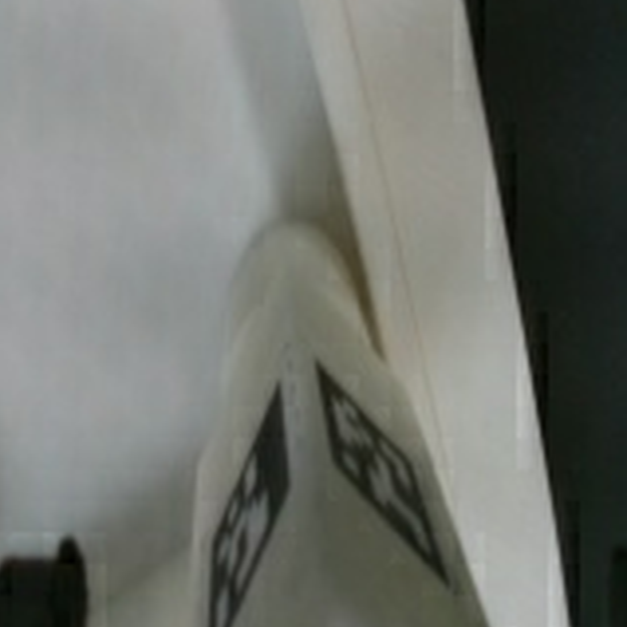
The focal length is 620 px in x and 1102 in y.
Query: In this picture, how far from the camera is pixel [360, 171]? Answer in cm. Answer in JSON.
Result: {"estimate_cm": 12.4}
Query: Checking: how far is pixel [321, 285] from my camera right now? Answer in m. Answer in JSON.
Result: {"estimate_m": 0.130}
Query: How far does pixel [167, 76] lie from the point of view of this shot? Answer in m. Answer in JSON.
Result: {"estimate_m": 0.141}
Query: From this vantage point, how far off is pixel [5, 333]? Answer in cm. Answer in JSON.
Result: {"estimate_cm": 14.7}
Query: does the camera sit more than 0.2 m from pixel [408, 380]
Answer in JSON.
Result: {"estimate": false}
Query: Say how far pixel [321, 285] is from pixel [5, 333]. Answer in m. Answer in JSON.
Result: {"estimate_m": 0.077}
